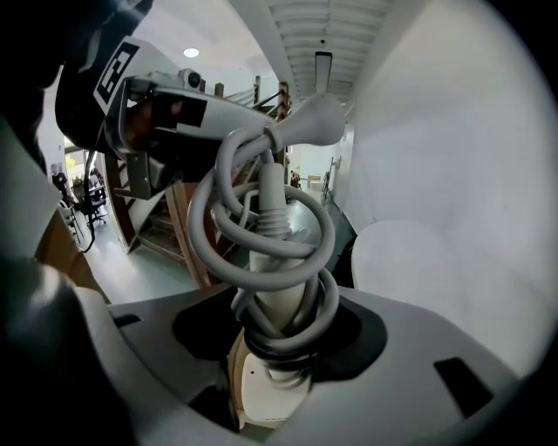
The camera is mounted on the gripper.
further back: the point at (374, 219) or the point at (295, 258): the point at (374, 219)
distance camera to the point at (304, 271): 2.6 inches
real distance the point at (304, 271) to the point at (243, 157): 3.1 inches
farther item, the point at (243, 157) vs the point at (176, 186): the point at (176, 186)
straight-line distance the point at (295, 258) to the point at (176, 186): 26.9 inches
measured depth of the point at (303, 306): 3.1 inches
